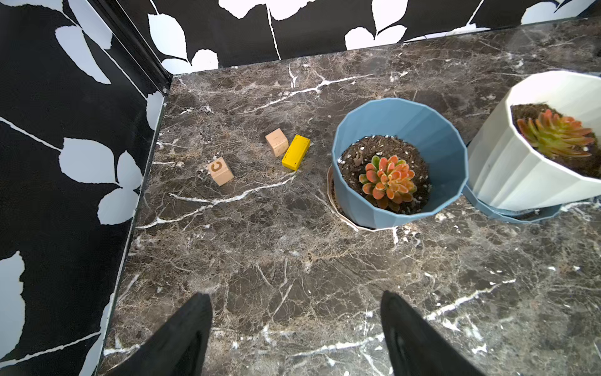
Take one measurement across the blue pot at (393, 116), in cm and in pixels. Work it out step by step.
Physical span ~ 14.0 cm
Edges: (390, 98), (408, 221)
Span in pixels = sqrt((408 - 390)**2 + (221 - 98)**2) = 124 px
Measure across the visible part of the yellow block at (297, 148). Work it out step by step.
Physical span ~ 6.1 cm
Edges: (288, 167), (304, 137)
Span in pixels = sqrt((304 - 288)**2 + (167 - 137)**2) = 34 px
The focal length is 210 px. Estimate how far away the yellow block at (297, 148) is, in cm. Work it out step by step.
Distance = focal length * physical span / span in pixels = 210 * 6.1 / 34 = 37.7 cm
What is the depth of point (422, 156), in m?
0.279
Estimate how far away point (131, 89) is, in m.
0.442
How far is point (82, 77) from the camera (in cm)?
34.8
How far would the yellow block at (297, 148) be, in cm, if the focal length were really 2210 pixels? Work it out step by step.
Distance = focal length * physical span / span in pixels = 2210 * 6.1 / 34 = 396.5 cm
